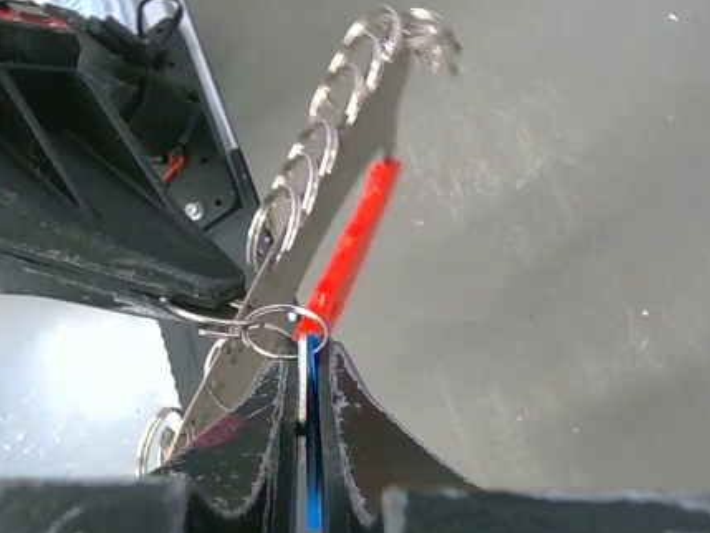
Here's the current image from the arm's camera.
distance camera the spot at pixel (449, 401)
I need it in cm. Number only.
39
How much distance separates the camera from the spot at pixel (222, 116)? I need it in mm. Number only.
510
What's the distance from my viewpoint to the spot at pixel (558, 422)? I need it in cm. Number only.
36
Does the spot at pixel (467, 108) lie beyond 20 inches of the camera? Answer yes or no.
no
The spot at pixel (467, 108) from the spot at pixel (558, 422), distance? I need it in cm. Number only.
20
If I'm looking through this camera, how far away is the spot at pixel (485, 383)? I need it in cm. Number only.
38
